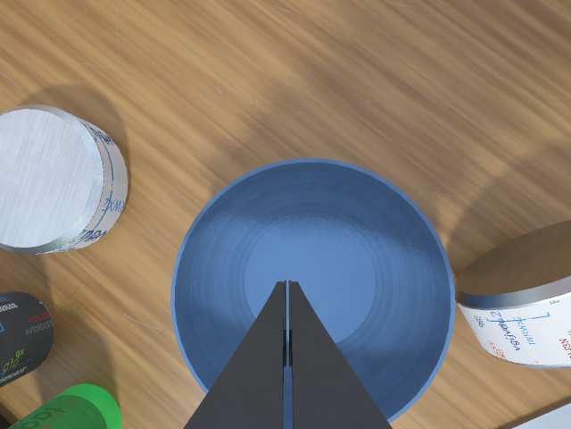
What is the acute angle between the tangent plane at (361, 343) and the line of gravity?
47 deg.
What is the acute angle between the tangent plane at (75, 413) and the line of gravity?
0 deg.
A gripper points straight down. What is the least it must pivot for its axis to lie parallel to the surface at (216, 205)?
6 deg.
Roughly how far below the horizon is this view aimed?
86 deg.
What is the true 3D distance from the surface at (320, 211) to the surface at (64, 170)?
14.5cm.
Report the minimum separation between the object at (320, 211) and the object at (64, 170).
6.1cm.
